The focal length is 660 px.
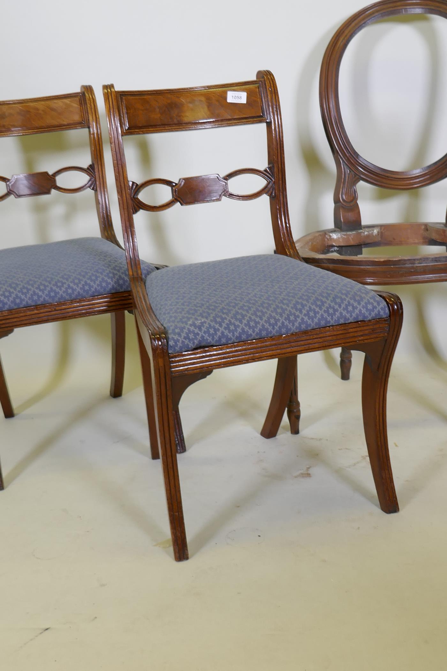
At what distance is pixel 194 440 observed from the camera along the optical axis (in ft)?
6.22

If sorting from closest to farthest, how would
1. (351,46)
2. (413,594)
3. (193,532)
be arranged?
(413,594) → (193,532) → (351,46)

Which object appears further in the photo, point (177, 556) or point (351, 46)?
point (351, 46)

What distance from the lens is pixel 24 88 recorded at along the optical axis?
2.19m

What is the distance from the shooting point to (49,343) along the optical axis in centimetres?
246

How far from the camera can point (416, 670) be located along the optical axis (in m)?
1.04

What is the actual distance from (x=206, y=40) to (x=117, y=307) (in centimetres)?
108

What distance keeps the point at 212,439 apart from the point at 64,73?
1.30 m

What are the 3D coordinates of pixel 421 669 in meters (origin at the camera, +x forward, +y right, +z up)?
(1.04, 0.31, -0.52)

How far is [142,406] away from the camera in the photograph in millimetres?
2152

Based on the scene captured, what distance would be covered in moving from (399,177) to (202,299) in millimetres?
1040

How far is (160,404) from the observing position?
4.12 ft

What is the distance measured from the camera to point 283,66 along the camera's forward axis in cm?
223

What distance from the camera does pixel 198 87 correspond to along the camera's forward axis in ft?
5.29

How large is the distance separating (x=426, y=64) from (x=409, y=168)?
343 mm

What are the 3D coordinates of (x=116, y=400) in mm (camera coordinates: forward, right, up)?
(2213, -357, -217)

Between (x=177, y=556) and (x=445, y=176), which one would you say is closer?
(x=177, y=556)

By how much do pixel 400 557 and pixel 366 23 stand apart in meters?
1.57

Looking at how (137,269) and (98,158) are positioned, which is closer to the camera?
(137,269)

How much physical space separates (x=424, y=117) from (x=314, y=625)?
1784 millimetres

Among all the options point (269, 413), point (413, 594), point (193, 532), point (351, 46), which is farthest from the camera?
point (351, 46)

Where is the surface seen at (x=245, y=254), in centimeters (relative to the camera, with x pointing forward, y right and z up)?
(246, 8, 30)

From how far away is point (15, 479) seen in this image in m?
1.72
